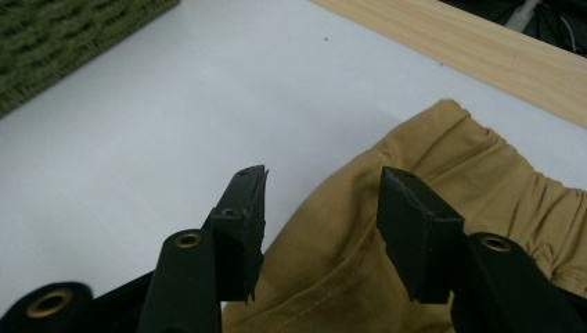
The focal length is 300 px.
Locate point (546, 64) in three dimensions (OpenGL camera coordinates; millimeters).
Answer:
(197, 79, -233)

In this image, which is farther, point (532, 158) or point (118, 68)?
point (118, 68)

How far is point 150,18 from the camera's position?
235mm

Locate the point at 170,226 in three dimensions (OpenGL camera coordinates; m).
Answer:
(-0.065, -0.032, -0.159)

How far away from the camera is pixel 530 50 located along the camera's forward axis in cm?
24.1

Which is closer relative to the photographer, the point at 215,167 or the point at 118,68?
the point at 215,167

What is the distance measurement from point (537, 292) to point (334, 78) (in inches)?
6.84

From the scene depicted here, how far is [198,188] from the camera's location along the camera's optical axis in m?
0.170

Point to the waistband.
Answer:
(486, 147)

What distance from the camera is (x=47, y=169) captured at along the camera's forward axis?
17.9 centimetres

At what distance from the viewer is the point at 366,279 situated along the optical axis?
0.408 ft

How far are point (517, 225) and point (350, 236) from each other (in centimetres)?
7.6

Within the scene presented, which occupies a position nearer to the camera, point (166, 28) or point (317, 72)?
point (317, 72)

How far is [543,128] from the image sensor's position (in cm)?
18.0

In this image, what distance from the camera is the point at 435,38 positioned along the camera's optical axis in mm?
251

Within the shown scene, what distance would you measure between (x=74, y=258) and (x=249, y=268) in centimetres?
13.0

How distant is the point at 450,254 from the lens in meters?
0.069

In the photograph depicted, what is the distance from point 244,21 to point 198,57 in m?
0.049
